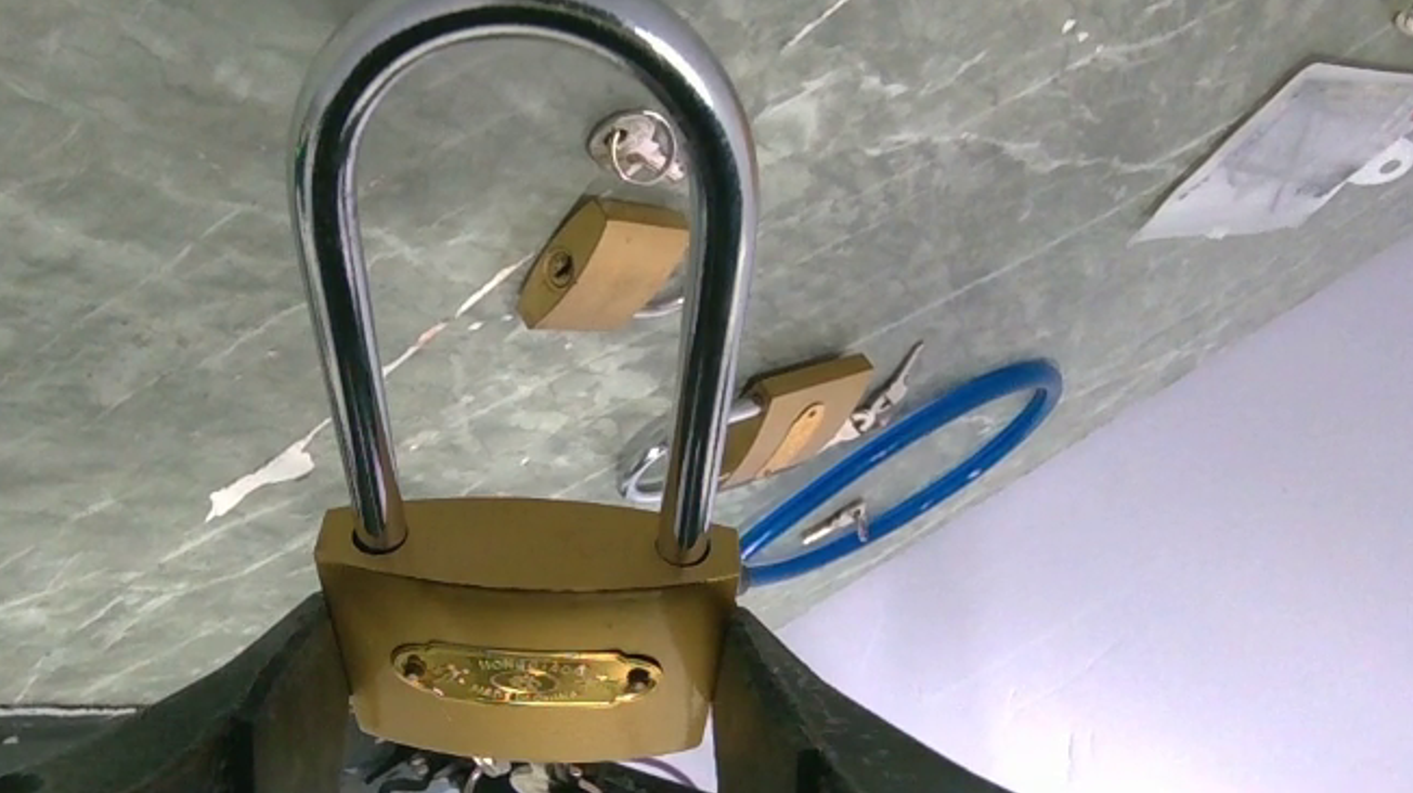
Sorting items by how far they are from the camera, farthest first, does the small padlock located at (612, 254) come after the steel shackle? no
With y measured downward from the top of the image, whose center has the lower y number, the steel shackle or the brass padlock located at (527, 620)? the steel shackle
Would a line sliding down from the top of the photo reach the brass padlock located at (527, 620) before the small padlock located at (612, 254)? no
